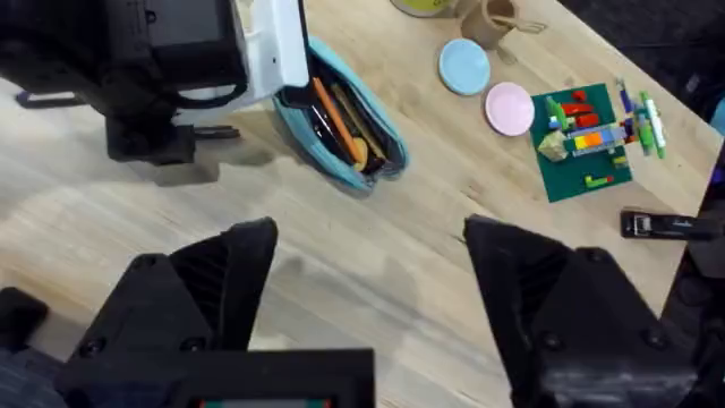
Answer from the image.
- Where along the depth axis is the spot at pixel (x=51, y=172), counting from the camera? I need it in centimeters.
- Maybe 44.8 centimeters.
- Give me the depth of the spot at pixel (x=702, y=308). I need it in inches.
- Its depth is about 70.2 inches.
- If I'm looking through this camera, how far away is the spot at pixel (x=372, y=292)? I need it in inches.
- It's 20.7 inches away.
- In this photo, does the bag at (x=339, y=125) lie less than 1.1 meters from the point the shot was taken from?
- yes
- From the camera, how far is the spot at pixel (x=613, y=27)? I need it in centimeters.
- About 182.2 centimeters from the camera.
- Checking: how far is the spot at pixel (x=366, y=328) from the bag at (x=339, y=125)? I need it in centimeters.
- Just about 25.4 centimeters.
